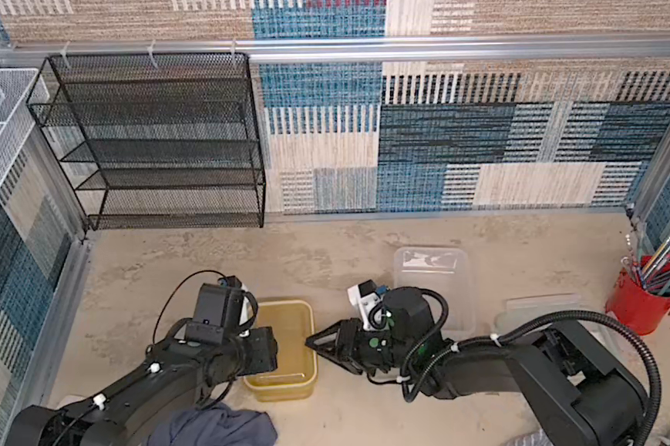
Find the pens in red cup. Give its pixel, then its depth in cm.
(665, 268), 100.1 cm
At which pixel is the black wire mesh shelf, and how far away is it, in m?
(143, 139), 1.114 m
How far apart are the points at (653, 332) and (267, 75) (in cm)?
81.9
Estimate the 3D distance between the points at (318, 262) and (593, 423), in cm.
68.1
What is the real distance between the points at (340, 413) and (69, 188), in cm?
60.4
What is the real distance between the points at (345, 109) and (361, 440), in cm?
58.8
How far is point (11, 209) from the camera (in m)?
1.027
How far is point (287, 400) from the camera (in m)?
0.982
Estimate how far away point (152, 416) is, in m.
0.570
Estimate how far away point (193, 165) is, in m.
1.164
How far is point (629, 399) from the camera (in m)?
0.586
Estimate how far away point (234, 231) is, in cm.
123.0
